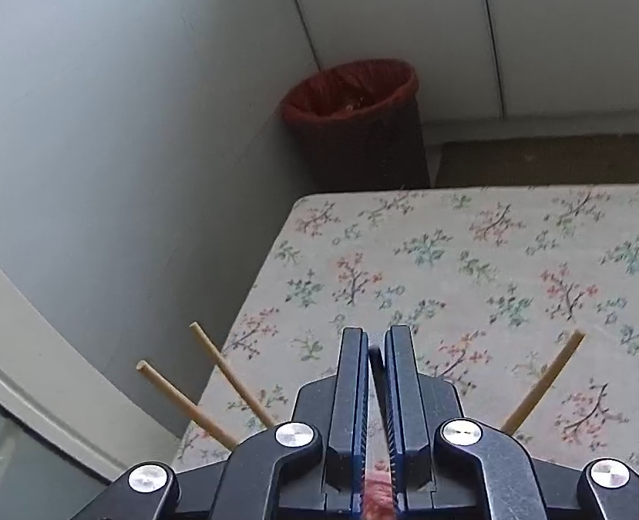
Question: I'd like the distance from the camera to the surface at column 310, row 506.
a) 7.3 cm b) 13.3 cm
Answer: a

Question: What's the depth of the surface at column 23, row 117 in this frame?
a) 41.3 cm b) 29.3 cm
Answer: a

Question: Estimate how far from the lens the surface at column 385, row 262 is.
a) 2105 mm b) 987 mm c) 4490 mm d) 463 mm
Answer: d

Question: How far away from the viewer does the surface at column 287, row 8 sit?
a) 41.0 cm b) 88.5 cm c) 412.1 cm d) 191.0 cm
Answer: b

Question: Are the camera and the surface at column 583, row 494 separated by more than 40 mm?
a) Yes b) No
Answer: a

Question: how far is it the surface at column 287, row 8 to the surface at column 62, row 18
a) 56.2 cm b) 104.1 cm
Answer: a

